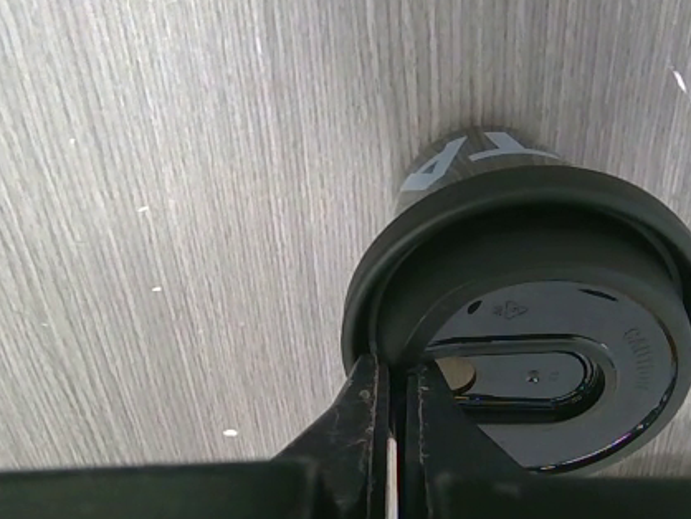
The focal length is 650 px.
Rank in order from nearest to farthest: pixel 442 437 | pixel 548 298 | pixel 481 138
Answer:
pixel 442 437 → pixel 548 298 → pixel 481 138

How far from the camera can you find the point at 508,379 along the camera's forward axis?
5.64 inches

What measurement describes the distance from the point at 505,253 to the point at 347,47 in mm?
125

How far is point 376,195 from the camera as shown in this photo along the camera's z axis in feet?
0.815

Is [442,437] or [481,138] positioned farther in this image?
[481,138]

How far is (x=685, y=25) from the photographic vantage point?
21.7 cm

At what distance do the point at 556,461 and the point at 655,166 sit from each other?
0.462ft

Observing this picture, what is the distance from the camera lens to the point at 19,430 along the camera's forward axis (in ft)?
0.994

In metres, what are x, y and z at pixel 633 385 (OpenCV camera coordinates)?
(0.065, 0.029, 0.139)

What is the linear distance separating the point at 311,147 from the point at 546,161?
0.096 meters

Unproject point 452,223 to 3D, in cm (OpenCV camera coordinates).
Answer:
(2.2, -0.7, 13.1)

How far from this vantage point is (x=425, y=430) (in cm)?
9.3

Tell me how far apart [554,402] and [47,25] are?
0.640 ft

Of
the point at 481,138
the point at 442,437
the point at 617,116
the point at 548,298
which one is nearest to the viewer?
the point at 442,437

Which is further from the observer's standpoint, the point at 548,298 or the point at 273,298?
the point at 273,298

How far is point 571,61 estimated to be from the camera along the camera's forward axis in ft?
0.734

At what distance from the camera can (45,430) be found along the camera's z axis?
0.995 ft

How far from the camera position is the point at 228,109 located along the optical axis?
9.19 inches

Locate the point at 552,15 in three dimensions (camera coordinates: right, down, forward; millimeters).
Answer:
(71, -83, 217)

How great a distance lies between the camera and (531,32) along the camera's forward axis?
21.9 cm

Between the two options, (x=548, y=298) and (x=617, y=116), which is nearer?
(x=548, y=298)

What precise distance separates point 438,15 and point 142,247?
14.0 centimetres

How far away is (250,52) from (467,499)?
210 mm
